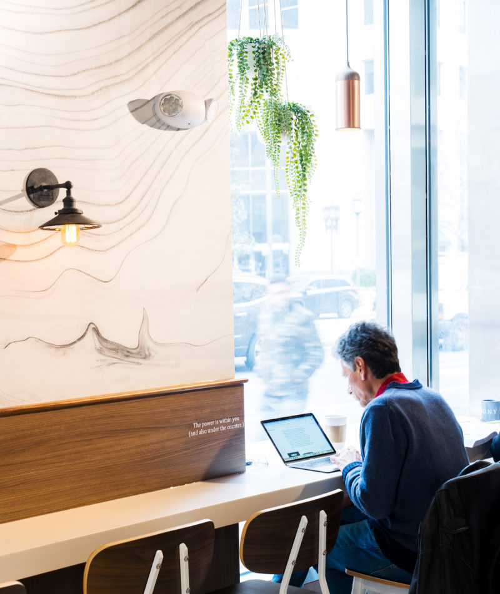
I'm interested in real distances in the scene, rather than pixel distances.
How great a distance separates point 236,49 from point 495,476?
2096 millimetres

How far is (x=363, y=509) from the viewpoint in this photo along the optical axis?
89.8 inches

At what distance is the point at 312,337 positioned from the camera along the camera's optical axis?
377 centimetres

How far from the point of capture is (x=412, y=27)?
13.2 feet

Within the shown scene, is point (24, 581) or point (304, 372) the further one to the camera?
point (304, 372)

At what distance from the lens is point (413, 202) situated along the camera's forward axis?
4.09m

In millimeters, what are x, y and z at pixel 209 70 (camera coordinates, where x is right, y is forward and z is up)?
(-162, 2633, 898)

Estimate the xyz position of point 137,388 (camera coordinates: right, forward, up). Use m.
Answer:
(-0.42, 2.48, -0.34)

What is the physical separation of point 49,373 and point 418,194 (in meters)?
2.67

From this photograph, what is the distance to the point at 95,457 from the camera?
7.62 ft

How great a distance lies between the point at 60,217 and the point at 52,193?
0.70 ft

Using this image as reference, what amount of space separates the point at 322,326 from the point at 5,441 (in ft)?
6.85

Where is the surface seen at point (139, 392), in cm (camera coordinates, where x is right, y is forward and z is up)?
(-41, 245, -35)

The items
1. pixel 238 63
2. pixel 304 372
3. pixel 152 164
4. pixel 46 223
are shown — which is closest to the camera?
pixel 46 223

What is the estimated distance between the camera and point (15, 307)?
2.21 meters

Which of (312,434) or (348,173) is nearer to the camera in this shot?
(312,434)

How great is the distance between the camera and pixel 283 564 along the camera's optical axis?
2.09 metres

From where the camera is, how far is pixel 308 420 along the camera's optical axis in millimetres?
2979

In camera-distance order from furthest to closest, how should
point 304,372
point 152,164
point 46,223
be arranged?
point 304,372
point 152,164
point 46,223

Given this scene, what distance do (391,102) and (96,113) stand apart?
2306 mm

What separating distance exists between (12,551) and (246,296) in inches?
74.5

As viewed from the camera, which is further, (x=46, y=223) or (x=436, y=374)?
(x=436, y=374)

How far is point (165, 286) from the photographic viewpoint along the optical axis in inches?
99.9
